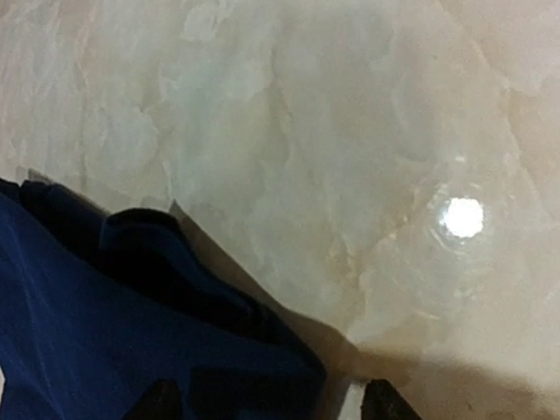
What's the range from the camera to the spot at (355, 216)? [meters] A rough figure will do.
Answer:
Somewhere near 0.10 meters.
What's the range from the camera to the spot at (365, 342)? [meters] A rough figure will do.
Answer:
Somewhere near 0.10 meters.
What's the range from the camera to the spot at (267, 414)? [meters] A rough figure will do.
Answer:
Somewhere near 0.09 meters.
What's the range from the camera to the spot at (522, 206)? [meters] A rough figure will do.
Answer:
Somewhere near 0.08 meters.
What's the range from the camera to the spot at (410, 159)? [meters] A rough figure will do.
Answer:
Somewhere near 0.09 meters.
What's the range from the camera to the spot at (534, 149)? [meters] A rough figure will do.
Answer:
Somewhere near 0.07 meters.
